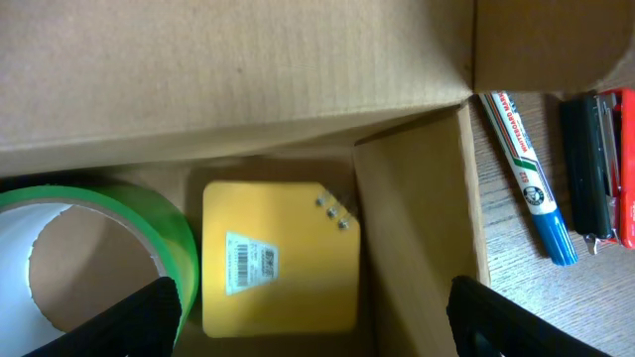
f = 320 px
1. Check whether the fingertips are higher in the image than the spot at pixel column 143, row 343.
Yes.
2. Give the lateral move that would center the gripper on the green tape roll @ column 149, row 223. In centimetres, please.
The lateral move that lines the hand up with the green tape roll @ column 149, row 223 is 6.6 cm to the left.
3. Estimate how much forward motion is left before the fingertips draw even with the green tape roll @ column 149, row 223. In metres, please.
For the fingertips to be even with the green tape roll @ column 149, row 223, the arm must advance 0.035 m.
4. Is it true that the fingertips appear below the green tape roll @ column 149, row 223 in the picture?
Yes.
